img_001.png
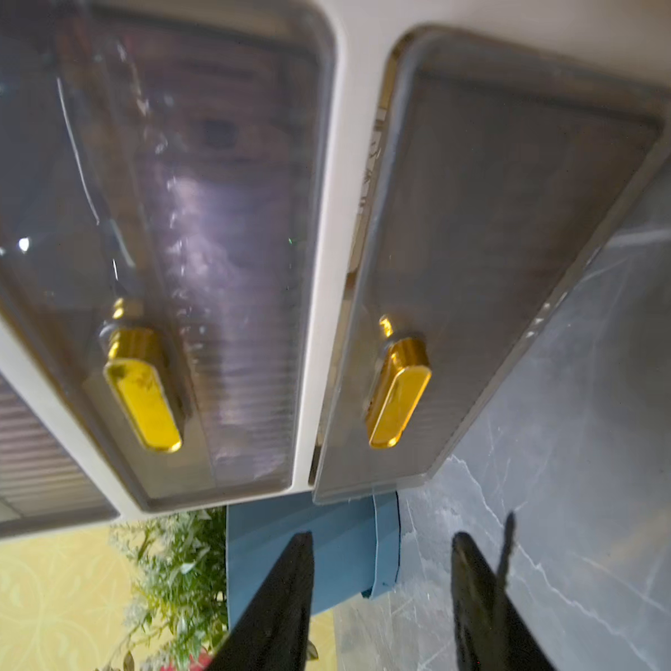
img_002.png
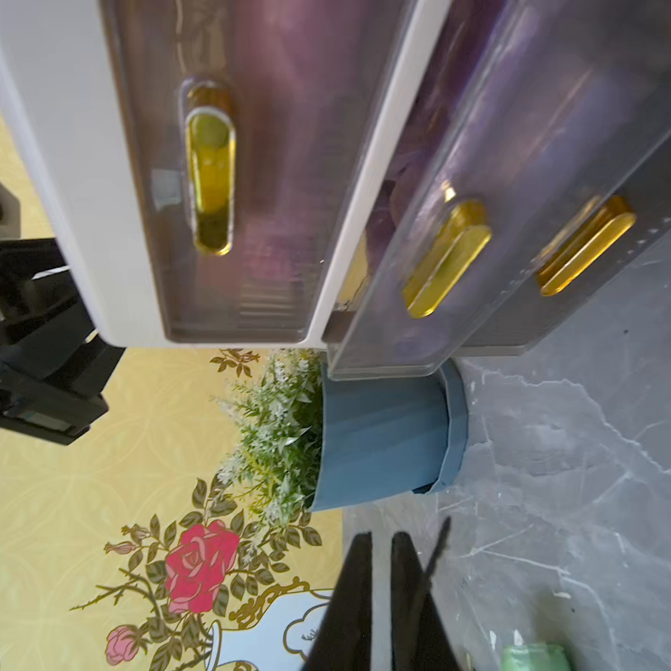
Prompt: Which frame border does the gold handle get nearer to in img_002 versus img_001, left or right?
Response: Right

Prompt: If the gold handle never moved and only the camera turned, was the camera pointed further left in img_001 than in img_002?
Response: No

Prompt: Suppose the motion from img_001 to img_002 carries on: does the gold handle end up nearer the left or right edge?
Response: Right

